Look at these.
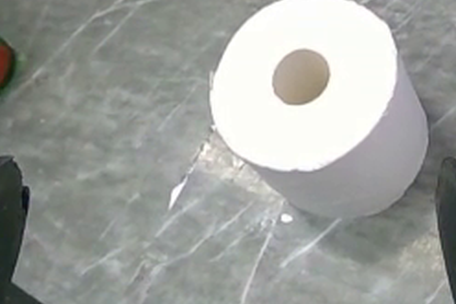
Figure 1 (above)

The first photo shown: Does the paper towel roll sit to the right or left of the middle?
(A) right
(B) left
(A) right
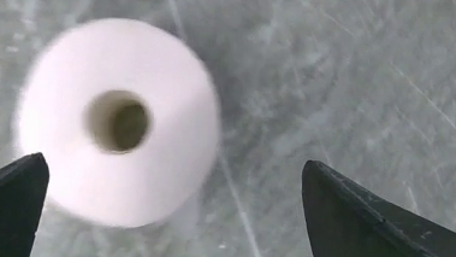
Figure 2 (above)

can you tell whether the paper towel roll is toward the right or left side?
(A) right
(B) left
(B) left
